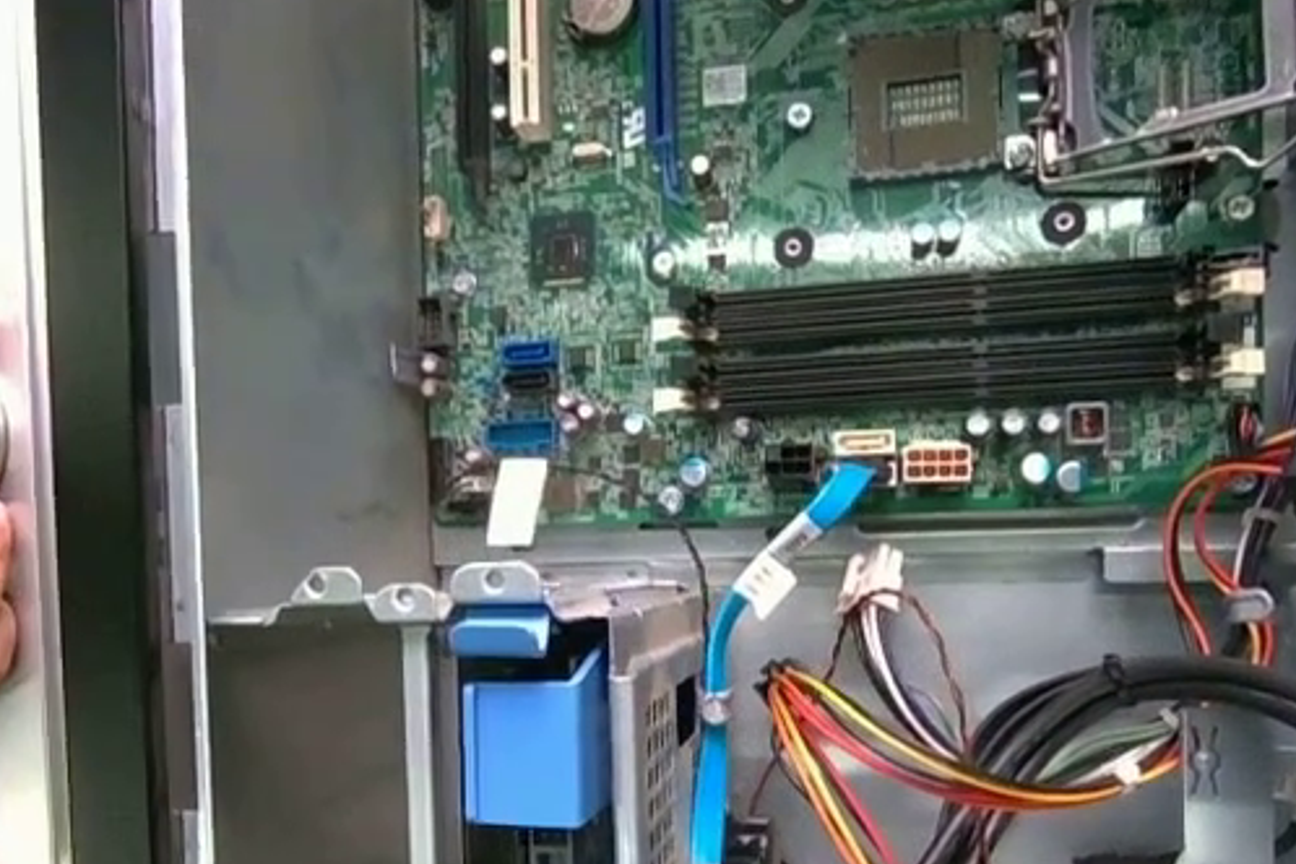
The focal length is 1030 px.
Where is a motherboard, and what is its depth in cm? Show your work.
Position in the image: (766, 222)
Endpoints: (425, 238), (1263, 238)
Span in the image = 1263 - 425 = 838 px
True span: about 24.4 cm
Distance = focal length * true span / span in the image = 1030 * 24.4 / 838 = 30.0 cm
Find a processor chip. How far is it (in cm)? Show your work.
Position in the image: (927, 87)
Endpoints: (851, 108), (999, 100)
Span in the image = sqrt((999 - 851)^2 + (108 - 100)^2) = 148 px
True span: about 4.1 cm
Distance = focal length * true span / span in the image = 1030 * 4.1 / 148 = 28.5 cm
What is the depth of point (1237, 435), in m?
0.27
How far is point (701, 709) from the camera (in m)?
0.26
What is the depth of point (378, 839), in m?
0.31
